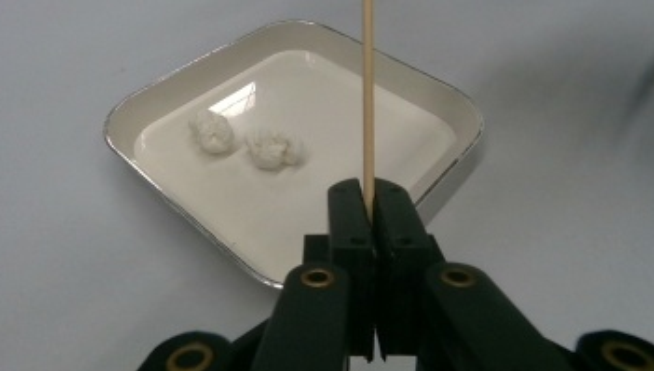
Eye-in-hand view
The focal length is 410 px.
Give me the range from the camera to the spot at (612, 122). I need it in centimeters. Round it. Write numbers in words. twenty-four centimetres
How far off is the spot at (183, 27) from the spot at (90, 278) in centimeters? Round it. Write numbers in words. twenty centimetres
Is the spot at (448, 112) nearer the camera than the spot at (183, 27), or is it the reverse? the spot at (448, 112)
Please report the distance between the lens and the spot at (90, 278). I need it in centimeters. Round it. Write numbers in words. sixteen centimetres
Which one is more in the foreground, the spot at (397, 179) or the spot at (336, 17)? the spot at (397, 179)
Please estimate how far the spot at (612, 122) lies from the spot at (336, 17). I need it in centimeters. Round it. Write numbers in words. twenty centimetres
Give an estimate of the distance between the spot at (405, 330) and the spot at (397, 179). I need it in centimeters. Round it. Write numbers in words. thirteen centimetres
